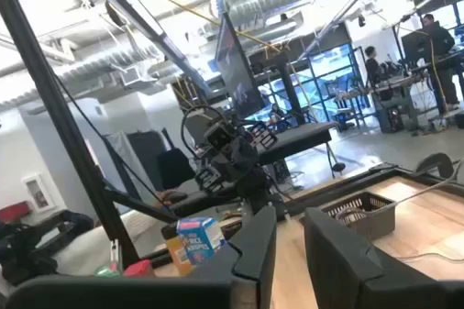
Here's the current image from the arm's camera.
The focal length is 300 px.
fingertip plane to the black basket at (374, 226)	34 cm
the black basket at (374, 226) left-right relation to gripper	Right
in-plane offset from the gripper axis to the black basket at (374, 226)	Right by 17 cm, down by 22 cm
